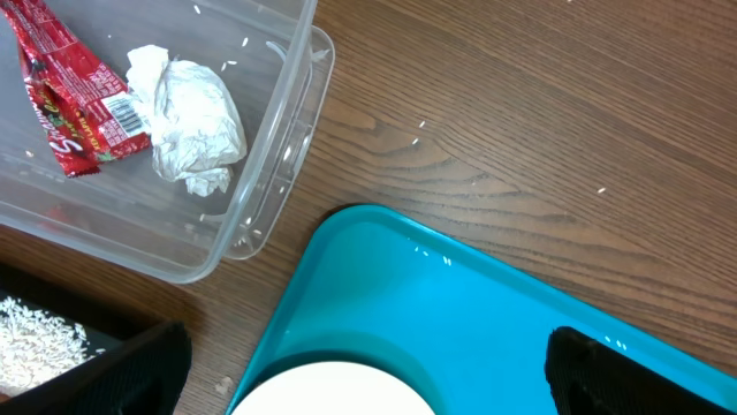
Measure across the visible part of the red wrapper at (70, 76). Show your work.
True size: about 5.0 cm
Edges: (29, 94), (101, 63)
Size in pixels = sqrt((101 - 29)^2 + (94 - 63)^2) = 78 px
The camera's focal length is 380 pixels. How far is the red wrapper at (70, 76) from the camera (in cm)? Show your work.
Depth = focal length * true size / size in pixels = 380 * 5.0 / 78 = 24.4 cm
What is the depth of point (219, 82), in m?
0.27
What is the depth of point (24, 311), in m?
0.29
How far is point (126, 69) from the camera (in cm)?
28.4
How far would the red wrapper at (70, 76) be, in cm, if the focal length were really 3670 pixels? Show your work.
Depth = focal length * true size / size in pixels = 3670 * 5.0 / 78 = 235.3 cm
